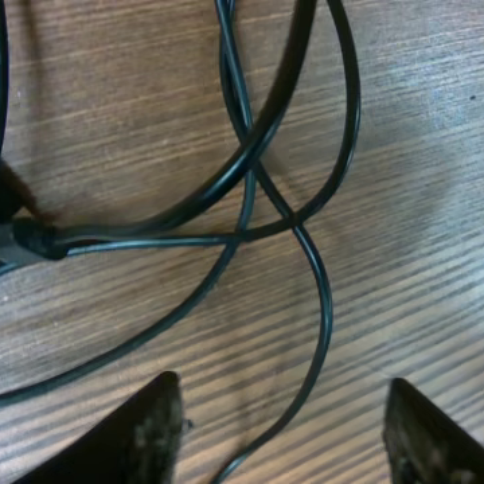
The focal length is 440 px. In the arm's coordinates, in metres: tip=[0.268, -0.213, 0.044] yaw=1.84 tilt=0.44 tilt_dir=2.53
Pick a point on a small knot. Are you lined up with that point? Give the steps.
Small knot: at (14, 242)
Going straight down, the gripper lands at: (229, 312)
Offset right in the image ≈ -0.058 m
Offset up in the image ≈ 0.031 m
Image right, in the arm's axes = (cos(yaw), sin(yaw)) = (cos(1.84), sin(1.84)) = (-0.266, 0.964)
Image up, in the arm's axes = (-sin(yaw), cos(yaw)) = (-0.964, -0.266)
Move = offset right × image right + offset up × image up = -0.058 × (-0.266, 0.964) + 0.031 × (-0.964, -0.266) = (-0.014, -0.064) m
New position = tip + move = (0.268, -0.213) + (-0.014, -0.064) = (0.254, -0.277) m
Length of the move = √((-0.014)² + (-0.064)²) = 0.066 m
Lined up (within 0.02 m)? 0.066 ≥ 0.02, so no
